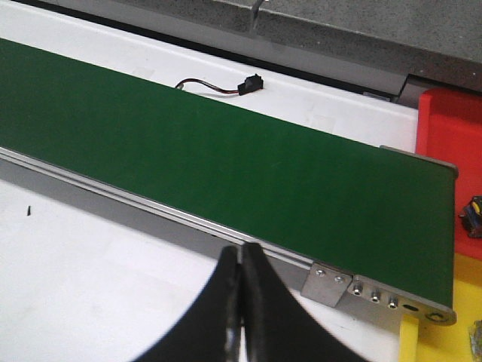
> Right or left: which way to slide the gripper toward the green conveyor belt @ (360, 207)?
right
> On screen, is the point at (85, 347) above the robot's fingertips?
no
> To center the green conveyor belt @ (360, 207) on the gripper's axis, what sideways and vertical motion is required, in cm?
right by 10.8, down by 8.0
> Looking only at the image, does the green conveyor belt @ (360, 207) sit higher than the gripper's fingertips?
yes
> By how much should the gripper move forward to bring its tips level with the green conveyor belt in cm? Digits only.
21.3
